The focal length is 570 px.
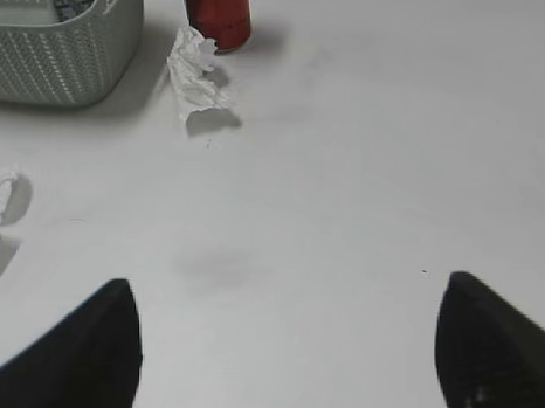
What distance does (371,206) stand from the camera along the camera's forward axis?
0.423m

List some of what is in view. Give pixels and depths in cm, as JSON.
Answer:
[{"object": "basket", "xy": [32, 26], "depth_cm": 42.2}]

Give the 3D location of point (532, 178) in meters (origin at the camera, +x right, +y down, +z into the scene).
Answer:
(0.198, -0.020, 0.430)

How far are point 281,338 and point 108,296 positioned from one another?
270 mm

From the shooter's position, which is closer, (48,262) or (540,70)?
(48,262)

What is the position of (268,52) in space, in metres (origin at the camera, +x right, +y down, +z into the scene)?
(-0.004, -0.141, 0.533)

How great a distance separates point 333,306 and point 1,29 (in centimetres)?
30.9

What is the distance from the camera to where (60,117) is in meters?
0.496

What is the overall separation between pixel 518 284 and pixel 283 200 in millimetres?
174

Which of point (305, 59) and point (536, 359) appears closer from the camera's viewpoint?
point (536, 359)

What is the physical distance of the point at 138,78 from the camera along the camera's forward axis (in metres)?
0.521

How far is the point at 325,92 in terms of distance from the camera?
0.497 metres

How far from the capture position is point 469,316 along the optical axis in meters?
0.103

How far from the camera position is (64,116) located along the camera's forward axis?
0.496 m

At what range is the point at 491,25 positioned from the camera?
1.767 ft

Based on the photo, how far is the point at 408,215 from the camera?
416 mm

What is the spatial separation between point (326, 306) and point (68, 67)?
10.66 inches

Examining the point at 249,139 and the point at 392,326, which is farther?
the point at 249,139
